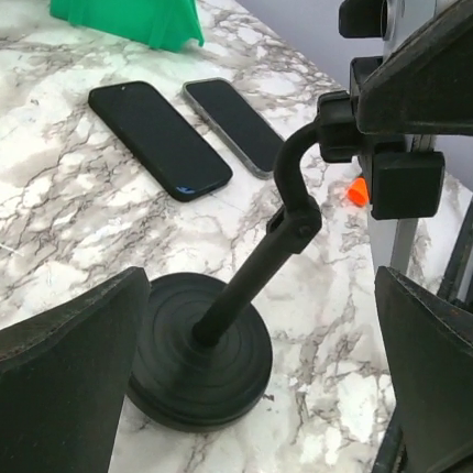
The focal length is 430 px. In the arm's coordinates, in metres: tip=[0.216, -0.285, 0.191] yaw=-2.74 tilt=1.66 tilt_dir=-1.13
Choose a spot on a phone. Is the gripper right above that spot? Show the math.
Phone: at (168, 146)
Going straight down, the gripper lands at: (144, 439)
Error right in the image ≈ -0.037 m, ignoring height (the point only appears right of the landing spot because of the viewpoint)
Error up in the image ≈ 0.256 m
Image right, in the arm's axes = (cos(yaw), sin(yaw)) = (cos(-2.74), sin(-2.74)) = (-0.920, -0.391)
Image up, in the arm's axes = (-sin(yaw), cos(yaw)) = (0.391, -0.920)
Move = error right × image right + error up × image up = -0.037 × (-0.920, -0.391) + 0.256 × (0.391, -0.920) = (0.134, -0.221) m
Goal = tip + move = (0.216, -0.285) + (0.134, -0.221) = (0.350, -0.506) m
Length of the move = √(0.134² + (-0.221)²) = 0.258 m
Lined up (within 0.02 m)? 0.258 ≥ 0.02, so no
